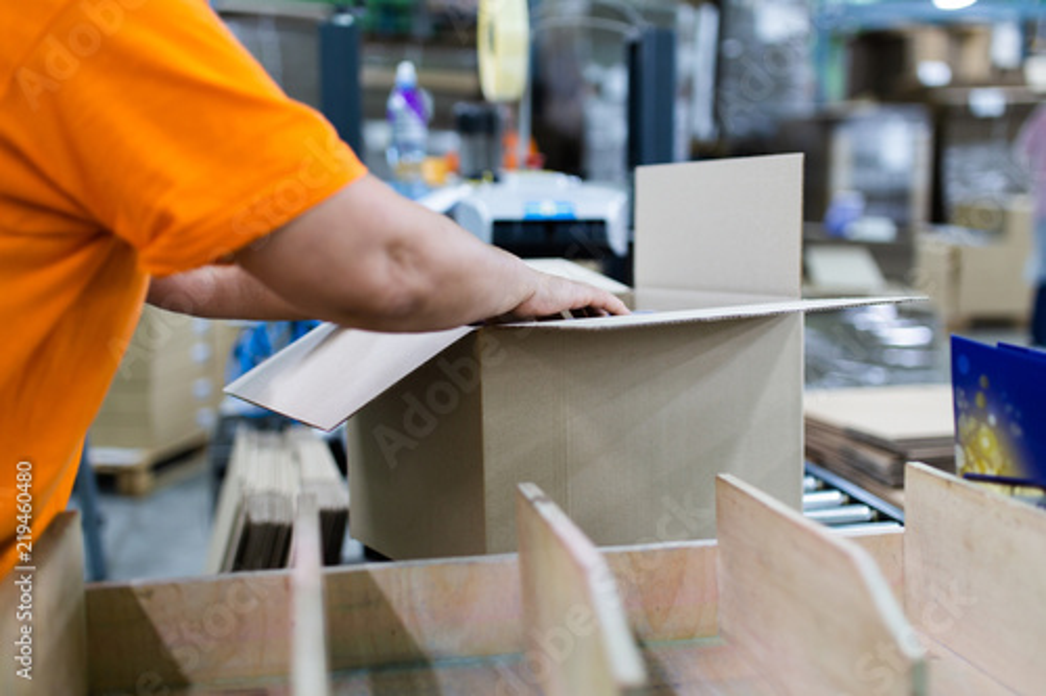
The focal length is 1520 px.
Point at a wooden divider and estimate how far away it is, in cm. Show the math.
Position in the image: (808, 602)
Endpoints: (716, 511), (908, 694)
Size in the image = sqrt((908 - 716)^2 + (694 - 511)^2) = 265 px
True size ≈ 20.8 cm
Depth = focal length * true size / size in the image = 1520 * 20.8 / 265 = 119.3 cm
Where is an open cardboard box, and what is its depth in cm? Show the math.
Position in the image: (586, 387)
Endpoints: (354, 475), (894, 299)
Size in the image = sqrt((894 - 354)^2 + (475 - 299)^2) = 568 px
True size ≈ 55.5 cm
Depth = focal length * true size / size in the image = 1520 * 55.5 / 568 = 148.5 cm
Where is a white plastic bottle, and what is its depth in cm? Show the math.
Position in the image: (408, 128)
Endpoints: (406, 61), (408, 193)
Size in the image = sqrt((408 - 406)^2 + (193 - 61)^2) = 132 px
True size ≈ 25.8 cm
Depth = focal length * true size / size in the image = 1520 * 25.8 / 132 = 297.1 cm
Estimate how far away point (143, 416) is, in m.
3.950
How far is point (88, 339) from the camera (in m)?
1.268
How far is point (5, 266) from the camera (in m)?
1.191
